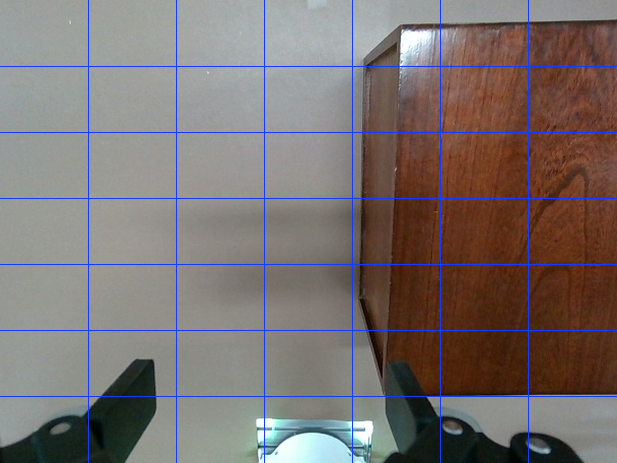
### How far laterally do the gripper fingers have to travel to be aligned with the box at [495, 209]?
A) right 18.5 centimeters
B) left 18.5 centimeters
A)

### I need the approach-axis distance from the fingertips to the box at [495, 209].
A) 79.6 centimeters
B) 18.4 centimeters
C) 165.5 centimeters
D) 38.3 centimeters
B)

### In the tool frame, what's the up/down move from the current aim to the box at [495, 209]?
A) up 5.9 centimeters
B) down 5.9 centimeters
A)

